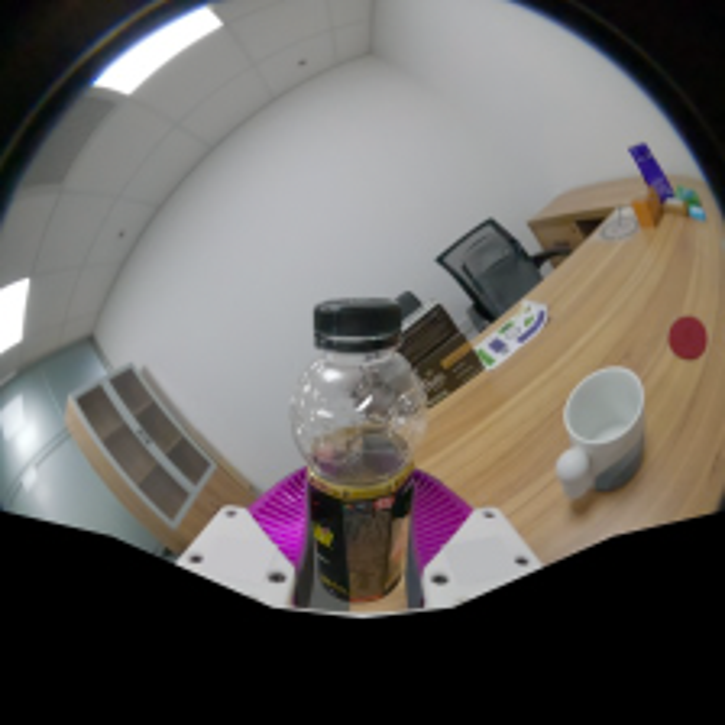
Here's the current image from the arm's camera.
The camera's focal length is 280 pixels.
| the black cap observed depth | 3.7 inches |
| long wooden table pixel | (551, 341) |
| the spot at pixel (580, 234) distance to camera | 34.7 inches |
| the spot at pixel (597, 338) depth value | 13.4 inches |
| pixel of the low cabinet | (147, 432) |
